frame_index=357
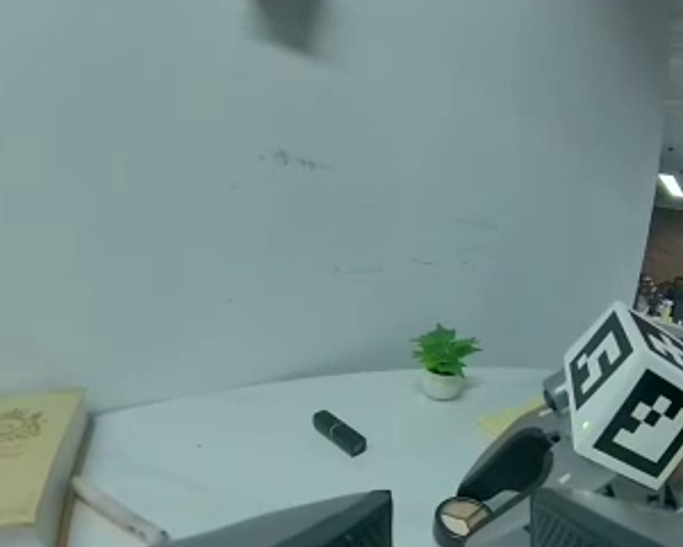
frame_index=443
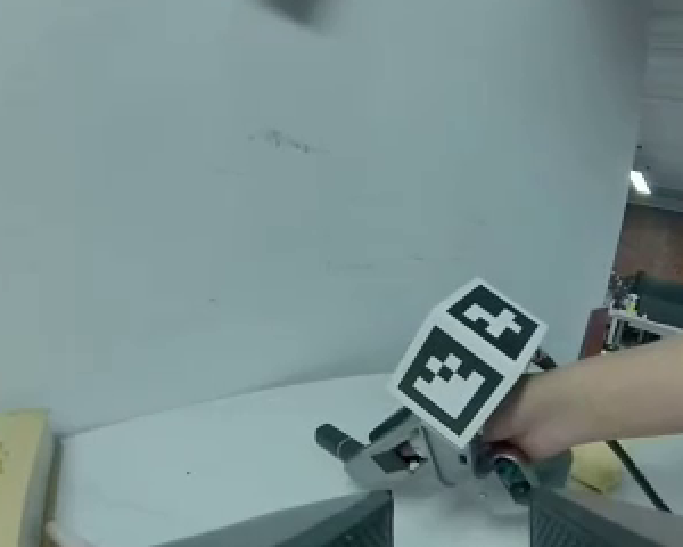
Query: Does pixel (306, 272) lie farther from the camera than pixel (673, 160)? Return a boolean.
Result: False
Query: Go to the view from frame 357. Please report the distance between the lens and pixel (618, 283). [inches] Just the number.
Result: 50.0
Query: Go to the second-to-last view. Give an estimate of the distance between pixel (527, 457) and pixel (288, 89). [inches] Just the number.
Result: 20.5
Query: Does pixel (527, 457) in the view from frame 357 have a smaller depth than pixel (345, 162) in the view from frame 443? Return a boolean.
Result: True
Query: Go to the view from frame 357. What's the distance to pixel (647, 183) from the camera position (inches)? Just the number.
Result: 52.2
